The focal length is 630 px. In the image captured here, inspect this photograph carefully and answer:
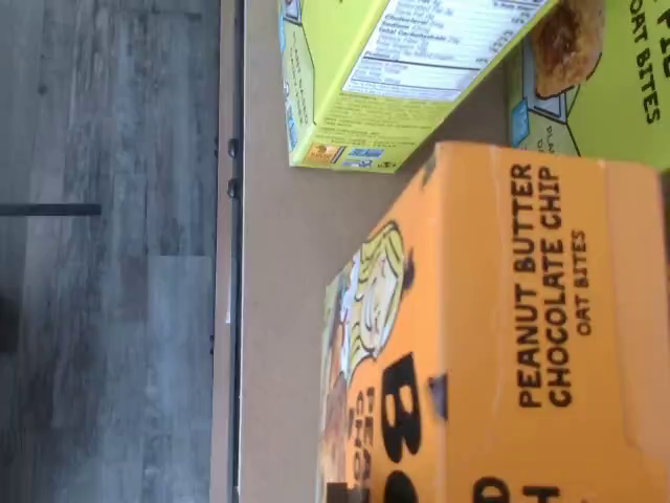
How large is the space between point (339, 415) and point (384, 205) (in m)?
0.11

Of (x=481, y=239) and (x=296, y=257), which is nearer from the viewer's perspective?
(x=481, y=239)

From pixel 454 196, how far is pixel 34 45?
1083 mm

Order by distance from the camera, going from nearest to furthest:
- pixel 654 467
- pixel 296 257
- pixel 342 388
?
pixel 654 467 → pixel 342 388 → pixel 296 257

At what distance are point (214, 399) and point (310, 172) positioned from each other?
26.40 inches

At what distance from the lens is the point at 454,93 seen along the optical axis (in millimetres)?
211

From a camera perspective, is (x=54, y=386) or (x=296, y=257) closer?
(x=296, y=257)

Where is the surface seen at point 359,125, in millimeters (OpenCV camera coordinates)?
(6, -51, 232)

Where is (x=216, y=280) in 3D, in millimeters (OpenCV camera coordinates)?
(-186, 25, 920)

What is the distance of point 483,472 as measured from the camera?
108 mm

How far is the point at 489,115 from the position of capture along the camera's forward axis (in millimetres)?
303

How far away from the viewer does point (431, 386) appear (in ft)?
0.37

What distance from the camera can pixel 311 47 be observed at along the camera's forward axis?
0.22 metres

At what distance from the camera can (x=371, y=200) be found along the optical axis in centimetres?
27.8

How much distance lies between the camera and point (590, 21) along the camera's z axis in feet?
0.78

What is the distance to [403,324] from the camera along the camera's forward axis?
134 mm

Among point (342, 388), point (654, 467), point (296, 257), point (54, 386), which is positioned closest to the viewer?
point (654, 467)

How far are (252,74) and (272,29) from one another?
23mm

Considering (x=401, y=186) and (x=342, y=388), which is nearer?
(x=342, y=388)

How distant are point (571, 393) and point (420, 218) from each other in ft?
0.15

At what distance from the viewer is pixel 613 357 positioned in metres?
0.12

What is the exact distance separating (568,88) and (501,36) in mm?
84

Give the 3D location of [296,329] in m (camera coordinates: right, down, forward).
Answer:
(-0.019, 0.027, 0.258)
